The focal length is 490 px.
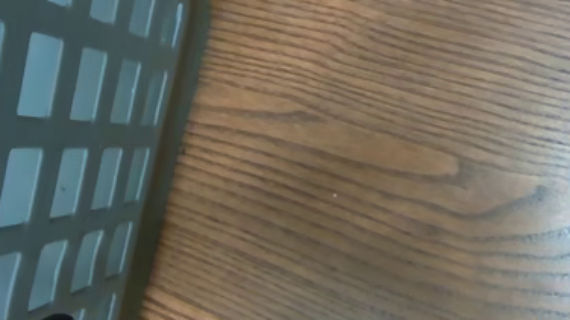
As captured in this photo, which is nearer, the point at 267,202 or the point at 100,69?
the point at 100,69

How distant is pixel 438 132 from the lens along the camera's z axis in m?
0.231

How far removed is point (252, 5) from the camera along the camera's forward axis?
0.267 metres

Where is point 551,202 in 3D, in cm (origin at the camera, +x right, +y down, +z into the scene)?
(12.0, 1.9, 21.2)

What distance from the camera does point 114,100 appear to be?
0.197m

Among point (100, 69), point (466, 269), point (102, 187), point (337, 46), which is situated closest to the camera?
point (100, 69)

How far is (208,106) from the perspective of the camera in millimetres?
276

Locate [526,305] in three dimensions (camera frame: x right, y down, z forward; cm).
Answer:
(11.1, 6.7, 21.5)

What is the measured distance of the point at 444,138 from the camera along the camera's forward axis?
9.05 inches

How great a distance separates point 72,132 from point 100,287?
0.082m

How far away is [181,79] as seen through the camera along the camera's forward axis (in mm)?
244

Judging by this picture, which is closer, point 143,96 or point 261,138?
point 143,96

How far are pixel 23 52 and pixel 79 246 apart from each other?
84mm

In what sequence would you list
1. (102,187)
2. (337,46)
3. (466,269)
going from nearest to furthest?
(102,187) < (466,269) < (337,46)

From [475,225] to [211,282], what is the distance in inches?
5.67

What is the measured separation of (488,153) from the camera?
0.222 m

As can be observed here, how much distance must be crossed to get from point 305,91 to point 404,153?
60 mm

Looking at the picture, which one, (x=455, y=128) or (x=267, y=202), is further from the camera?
(x=267, y=202)

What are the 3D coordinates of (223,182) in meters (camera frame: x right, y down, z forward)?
(-0.033, 0.013, 0.273)

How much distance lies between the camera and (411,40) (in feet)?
0.775

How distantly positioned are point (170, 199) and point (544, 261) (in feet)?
0.648

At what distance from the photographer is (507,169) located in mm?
219

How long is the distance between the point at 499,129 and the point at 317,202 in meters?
0.095
